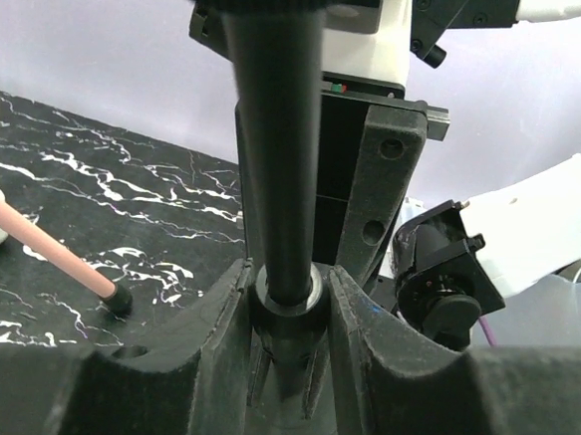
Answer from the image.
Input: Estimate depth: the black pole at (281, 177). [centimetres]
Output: The camera is 7.2 centimetres from the black pole at (281, 177).
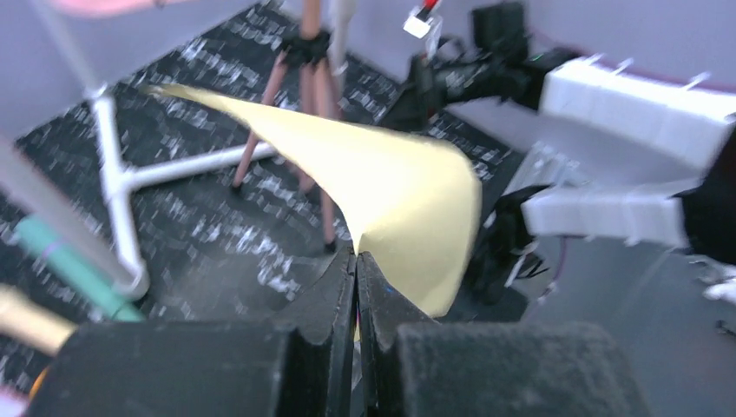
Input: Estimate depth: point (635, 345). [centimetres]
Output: The camera is 61.0 centimetres from point (635, 345).
